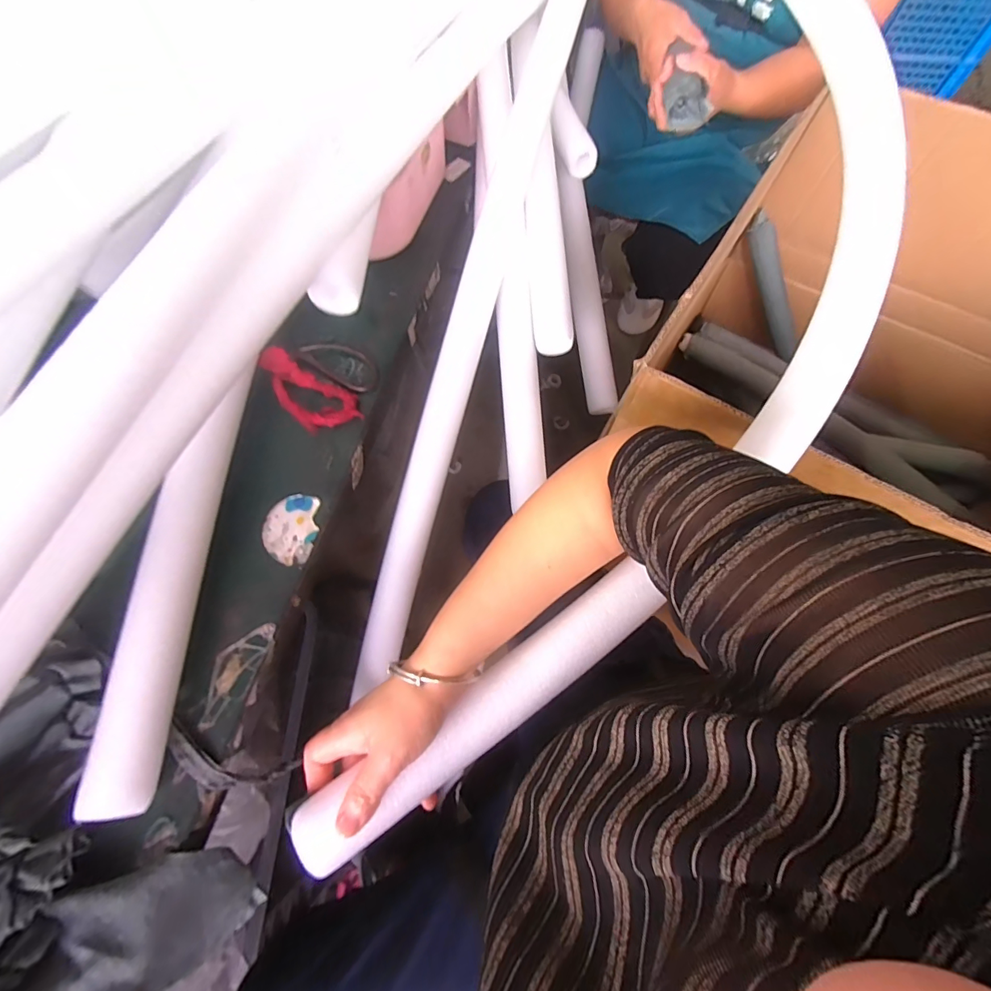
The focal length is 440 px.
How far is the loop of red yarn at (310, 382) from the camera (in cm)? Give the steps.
Opposite edges: (260, 354), (361, 418)
Actual size ≈ 12.5 cm
Apparent size = sqrt((361 - 260)^2 + (418 - 354)^2) = 120 px
Distance = focal length * actual size / apparent size = 440 * 12.5 / 120 = 45.8 cm
